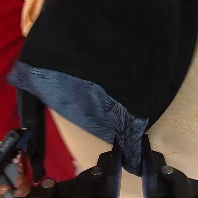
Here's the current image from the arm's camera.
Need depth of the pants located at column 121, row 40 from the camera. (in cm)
about 11.9 centimetres
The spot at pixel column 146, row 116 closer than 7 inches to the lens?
yes
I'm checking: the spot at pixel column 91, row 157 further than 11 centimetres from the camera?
yes
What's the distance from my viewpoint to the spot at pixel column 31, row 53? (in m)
about 0.171 metres
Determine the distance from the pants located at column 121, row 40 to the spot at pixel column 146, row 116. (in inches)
about 2.5 inches
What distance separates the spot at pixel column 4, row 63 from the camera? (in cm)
about 41.6 centimetres
